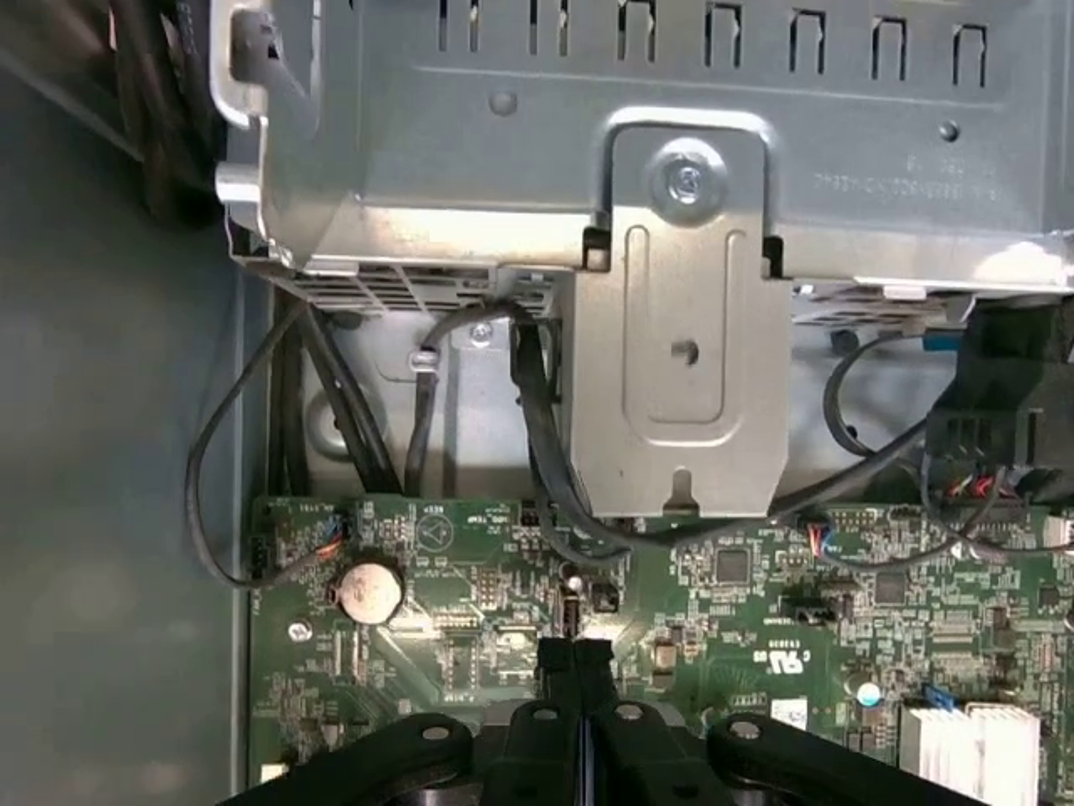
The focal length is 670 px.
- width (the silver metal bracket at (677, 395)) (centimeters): 5.0
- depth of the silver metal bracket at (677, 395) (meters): 0.144
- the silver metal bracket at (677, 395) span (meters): 0.082
